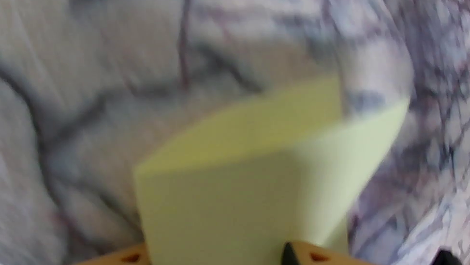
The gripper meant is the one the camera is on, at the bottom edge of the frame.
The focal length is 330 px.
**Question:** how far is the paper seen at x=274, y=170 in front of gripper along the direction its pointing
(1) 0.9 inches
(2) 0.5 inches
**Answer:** 1

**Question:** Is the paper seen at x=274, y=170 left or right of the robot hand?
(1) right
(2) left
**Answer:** 1

